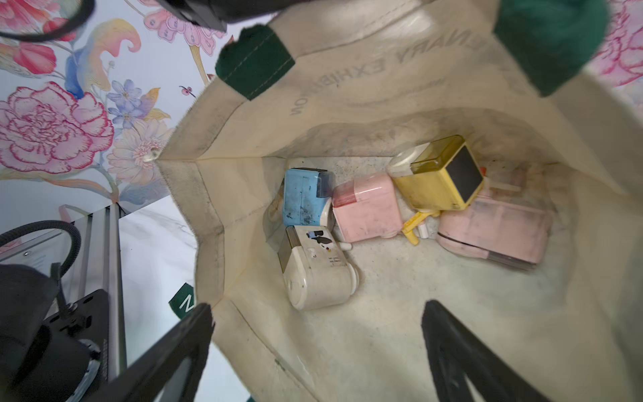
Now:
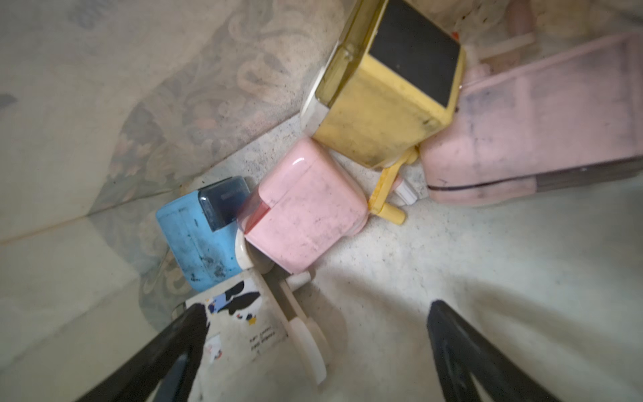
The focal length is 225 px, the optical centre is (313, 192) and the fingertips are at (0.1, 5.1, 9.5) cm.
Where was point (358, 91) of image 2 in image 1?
[432, 177]
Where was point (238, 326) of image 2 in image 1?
[323, 249]
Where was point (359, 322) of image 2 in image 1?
[373, 281]
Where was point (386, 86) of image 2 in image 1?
[445, 183]
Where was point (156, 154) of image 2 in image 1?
[304, 142]
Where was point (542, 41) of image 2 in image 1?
[525, 192]
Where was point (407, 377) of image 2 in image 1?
[392, 312]
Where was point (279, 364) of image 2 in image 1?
[341, 274]
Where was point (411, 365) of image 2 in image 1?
[395, 309]
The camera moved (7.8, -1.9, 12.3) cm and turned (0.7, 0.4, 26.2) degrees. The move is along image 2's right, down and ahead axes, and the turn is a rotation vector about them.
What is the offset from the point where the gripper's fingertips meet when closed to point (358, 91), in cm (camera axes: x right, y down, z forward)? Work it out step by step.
Match in image 1: (432, 177)
Lens distortion: small
Corrected for the turn = (432, 177) rotated by (-0.7, -0.4, -26.2) degrees = (412, 129)
Parallax in x = 412 - 358 = 54 px
Pixels from centre = 412 - 313 = 99 px
Depth = (focal length * move right - pixels from centre * move ahead) / parallax = (225 * 7.8 - 99 * 12.3) / 54 = (1755 - 1217.7) / 54 = 537.3 / 54 = 9.9 cm
Right of the camera: about 2.0 cm
Down from the camera: about -4.2 cm
From the fingertips = (right, down, depth) - fingertips = (2.0, -4.2, 9.9) - (0.1, 5.1, 9.5) = (1.9, -9.3, 0.4) cm
Between the fingers? no
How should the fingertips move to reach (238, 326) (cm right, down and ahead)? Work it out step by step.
Match in image 1: (323, 249)
Lens distortion: small
Corrected for the turn = (323, 249) rotated by (-0.7, -0.4, -26.2) degrees = (346, 242)
Parallax in x = 346 - 238 = 108 px
Pixels from centre = 346 - 313 = 33 px
Depth = (focal length * move right - pixels from centre * move ahead) / parallax = (225 * 7.8 - 33 * 12.3) / 108 = (1755 - 405.9) / 108 = 1349.1 / 108 = 12.5 cm
Right of the camera: about -4.2 cm
Down from the camera: about 6.9 cm
From the fingertips = (right, down, depth) - fingertips = (-4.2, 6.9, 12.5) - (0.1, 5.1, 9.5) = (-4.3, 1.8, 3.0) cm
Between the fingers? no
